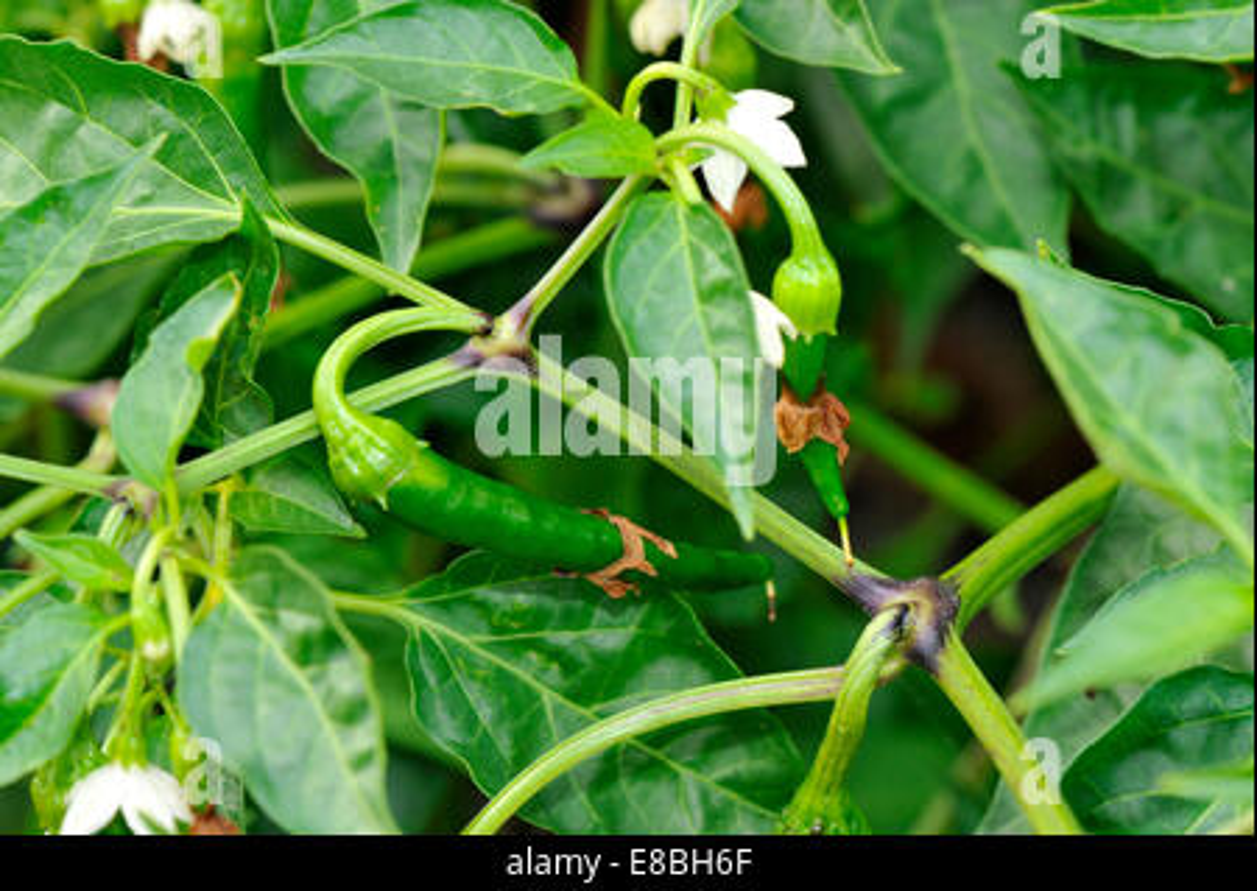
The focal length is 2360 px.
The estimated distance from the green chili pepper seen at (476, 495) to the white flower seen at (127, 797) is 61 millimeters.
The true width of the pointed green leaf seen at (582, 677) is 36 millimeters.
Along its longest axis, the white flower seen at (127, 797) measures 15 millimeters.
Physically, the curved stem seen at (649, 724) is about 55 millimeters in length.
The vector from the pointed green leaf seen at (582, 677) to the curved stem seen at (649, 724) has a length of 22 millimeters.
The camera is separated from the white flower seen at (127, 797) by 300 millimeters.
